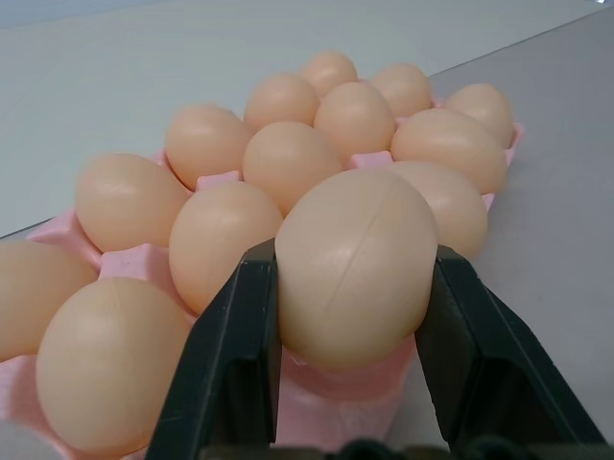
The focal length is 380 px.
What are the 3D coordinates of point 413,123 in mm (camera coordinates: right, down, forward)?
(44, -46, 159)

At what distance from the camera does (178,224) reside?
0.116 metres

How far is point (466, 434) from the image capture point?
0.070 m

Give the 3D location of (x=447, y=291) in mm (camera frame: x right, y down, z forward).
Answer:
(27, 12, 73)

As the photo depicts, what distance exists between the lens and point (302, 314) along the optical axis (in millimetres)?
77

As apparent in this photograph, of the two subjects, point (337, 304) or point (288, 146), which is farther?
point (288, 146)

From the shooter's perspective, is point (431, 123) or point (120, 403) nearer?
point (120, 403)

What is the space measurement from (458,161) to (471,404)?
103 mm

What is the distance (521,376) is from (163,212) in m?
0.115

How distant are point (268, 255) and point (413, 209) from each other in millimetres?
34

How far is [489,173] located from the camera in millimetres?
149

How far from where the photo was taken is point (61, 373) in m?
0.087

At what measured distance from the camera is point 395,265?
0.248ft

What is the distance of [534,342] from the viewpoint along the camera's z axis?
0.066 meters

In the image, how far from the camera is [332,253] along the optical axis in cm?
7.6

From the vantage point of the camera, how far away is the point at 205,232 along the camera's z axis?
111mm

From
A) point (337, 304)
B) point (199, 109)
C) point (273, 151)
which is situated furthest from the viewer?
point (199, 109)

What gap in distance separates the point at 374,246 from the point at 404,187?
0.069 ft

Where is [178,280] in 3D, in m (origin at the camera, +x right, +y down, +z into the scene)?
(-0.038, 0.015, 0.112)

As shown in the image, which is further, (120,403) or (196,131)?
(196,131)

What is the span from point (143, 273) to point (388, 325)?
0.249 ft

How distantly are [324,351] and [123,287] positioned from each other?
5.4 cm

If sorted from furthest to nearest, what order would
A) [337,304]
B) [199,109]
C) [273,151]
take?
1. [199,109]
2. [273,151]
3. [337,304]
